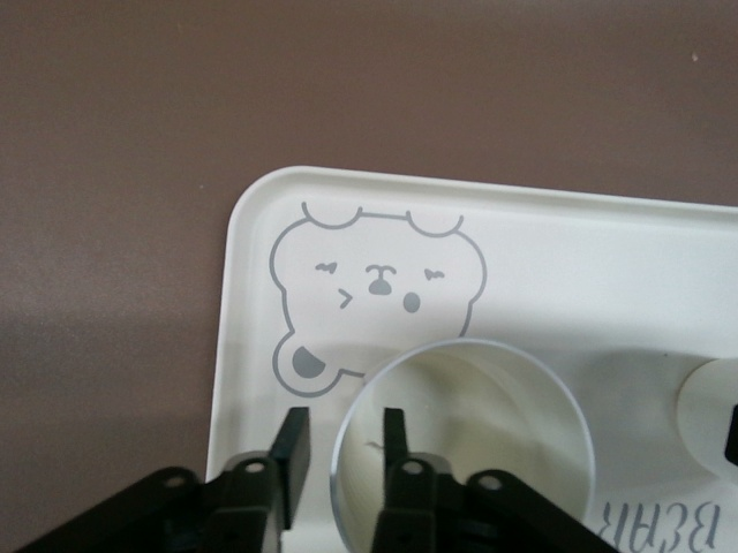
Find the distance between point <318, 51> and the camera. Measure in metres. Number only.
0.223
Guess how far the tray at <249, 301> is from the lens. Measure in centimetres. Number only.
20.3
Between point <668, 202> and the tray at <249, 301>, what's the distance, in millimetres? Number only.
210
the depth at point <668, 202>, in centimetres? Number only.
22.2
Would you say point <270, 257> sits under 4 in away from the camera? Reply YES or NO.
NO
